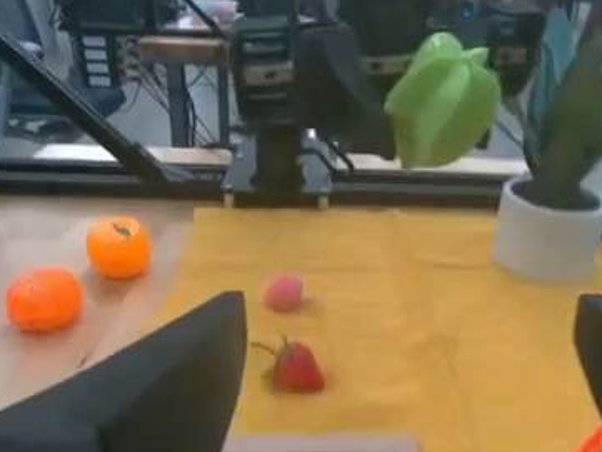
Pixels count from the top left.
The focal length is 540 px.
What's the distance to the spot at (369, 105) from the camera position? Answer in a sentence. Seen from the camera, the spot at (369, 105) lies at a depth of 0.269 m.
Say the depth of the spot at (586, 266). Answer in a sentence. The scene depth at the spot at (586, 266) is 0.486 m.
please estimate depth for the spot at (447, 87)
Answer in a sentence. The range from the camera to the spot at (447, 87) is 0.236 m.
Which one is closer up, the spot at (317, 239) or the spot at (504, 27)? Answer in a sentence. From the camera's viewpoint, the closer of the spot at (317, 239) and the spot at (504, 27) is the spot at (504, 27).
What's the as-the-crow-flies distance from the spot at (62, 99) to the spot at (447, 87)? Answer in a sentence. The direct distance between the spot at (62, 99) and the spot at (447, 87) works out to 0.491 m.
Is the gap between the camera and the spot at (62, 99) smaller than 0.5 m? No
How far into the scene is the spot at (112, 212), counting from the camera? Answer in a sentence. The z-distance from the camera to the spot at (112, 212) is 0.614 m.
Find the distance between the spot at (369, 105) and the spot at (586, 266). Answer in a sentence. As the crow flies, the spot at (369, 105) to the spot at (586, 266) is 0.332 m.
